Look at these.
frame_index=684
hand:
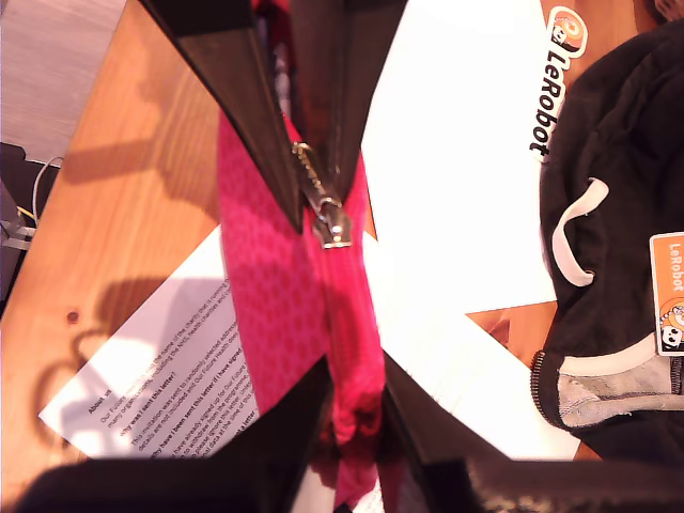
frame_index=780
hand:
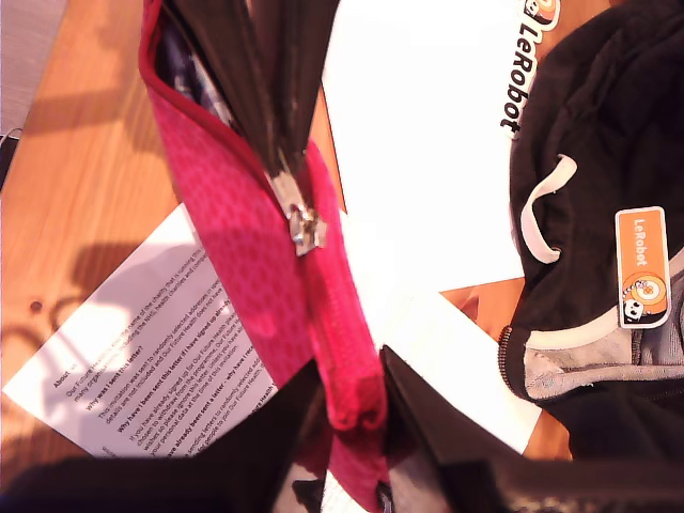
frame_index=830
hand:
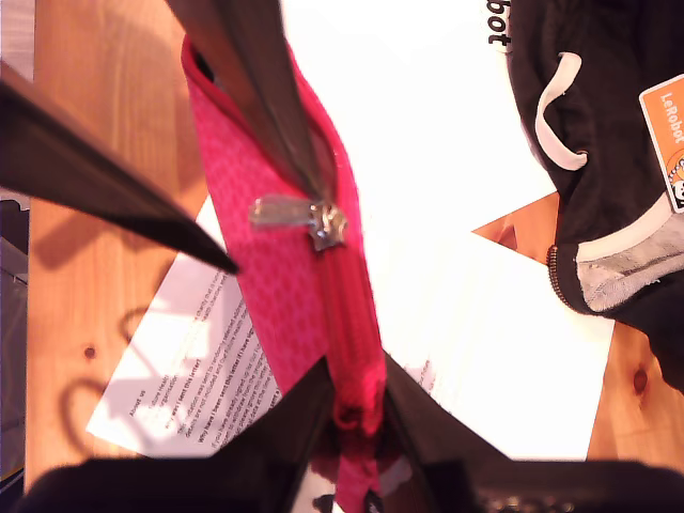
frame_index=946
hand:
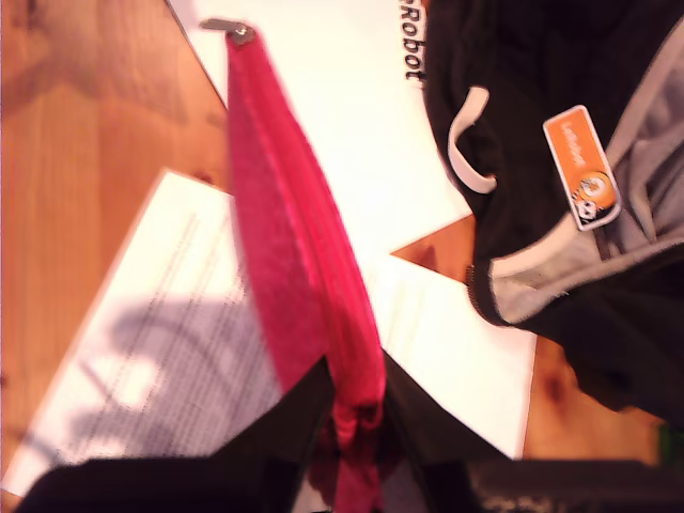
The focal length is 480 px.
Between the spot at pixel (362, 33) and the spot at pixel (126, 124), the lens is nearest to the spot at pixel (126, 124).
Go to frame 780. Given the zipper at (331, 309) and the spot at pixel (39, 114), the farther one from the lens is the spot at pixel (39, 114).
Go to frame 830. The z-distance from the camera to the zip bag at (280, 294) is 15.5 cm.
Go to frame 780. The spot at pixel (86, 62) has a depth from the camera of 30.1 cm.
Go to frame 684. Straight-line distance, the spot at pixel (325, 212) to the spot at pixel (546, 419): 30.2 cm.
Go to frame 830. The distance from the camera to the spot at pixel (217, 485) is 5.4 cm.
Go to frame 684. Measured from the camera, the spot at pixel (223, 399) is 28.8 cm away.
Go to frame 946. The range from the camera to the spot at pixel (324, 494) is 9.7 cm.
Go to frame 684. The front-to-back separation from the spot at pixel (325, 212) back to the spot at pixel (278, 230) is 2.4 cm.
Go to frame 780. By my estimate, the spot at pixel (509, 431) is 35.9 cm from the camera.
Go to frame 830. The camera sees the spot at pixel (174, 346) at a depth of 29.2 cm.
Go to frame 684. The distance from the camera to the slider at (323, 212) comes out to 12.3 cm.
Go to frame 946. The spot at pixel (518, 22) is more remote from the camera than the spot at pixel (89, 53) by 7.7 cm.
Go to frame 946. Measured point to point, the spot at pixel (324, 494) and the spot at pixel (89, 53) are 36.3 cm apart.
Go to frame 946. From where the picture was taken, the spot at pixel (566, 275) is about 38.0 cm away.
